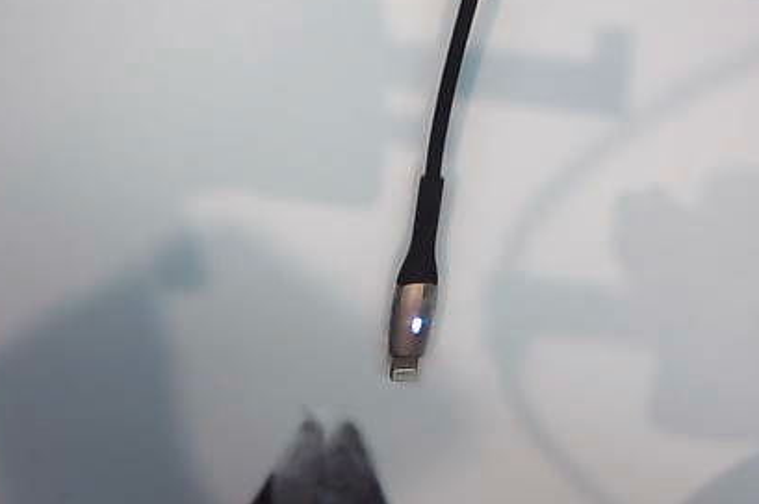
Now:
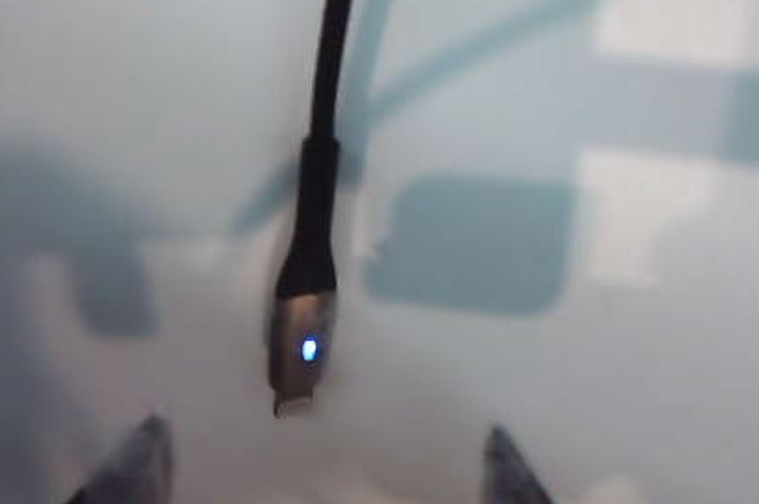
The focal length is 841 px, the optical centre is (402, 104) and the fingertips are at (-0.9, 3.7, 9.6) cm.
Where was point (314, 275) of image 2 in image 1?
[423, 269]
